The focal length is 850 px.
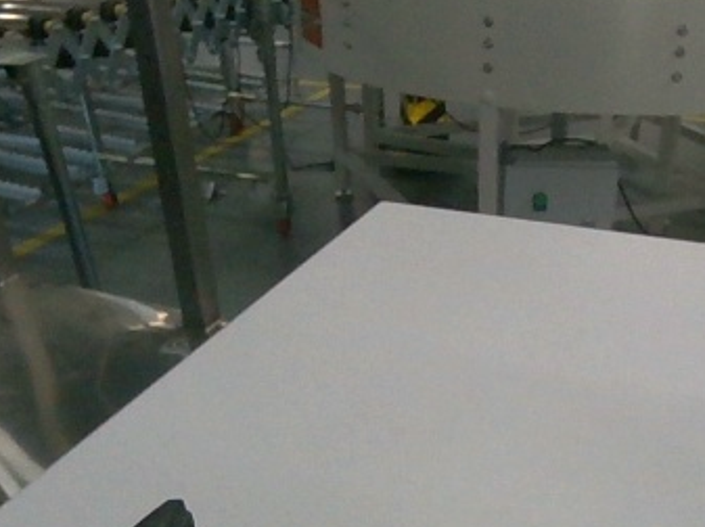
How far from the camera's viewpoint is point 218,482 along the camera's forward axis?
51.6cm

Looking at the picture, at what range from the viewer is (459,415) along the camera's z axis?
0.561 metres

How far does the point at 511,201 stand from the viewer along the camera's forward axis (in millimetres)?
1844

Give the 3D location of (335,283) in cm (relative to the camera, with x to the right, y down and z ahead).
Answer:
(-1.3, 1.8, 75.4)

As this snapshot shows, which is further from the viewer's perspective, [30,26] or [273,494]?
[30,26]

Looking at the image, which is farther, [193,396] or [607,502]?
[193,396]

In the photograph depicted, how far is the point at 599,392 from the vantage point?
57.1cm

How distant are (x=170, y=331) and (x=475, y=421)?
2.584ft

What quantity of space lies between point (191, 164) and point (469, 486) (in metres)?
0.778

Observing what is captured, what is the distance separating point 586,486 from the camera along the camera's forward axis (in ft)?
1.578

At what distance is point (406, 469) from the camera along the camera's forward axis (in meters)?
0.513

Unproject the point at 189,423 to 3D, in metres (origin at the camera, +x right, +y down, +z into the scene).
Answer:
(-0.107, 0.107, 0.574)

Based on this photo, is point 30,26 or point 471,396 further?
point 30,26

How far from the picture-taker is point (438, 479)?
1.638 feet

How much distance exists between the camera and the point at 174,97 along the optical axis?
3.686ft

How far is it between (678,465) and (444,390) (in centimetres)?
17.2

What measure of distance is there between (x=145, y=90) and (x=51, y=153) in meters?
0.773

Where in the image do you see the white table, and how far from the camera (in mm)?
[544,387], 582 mm
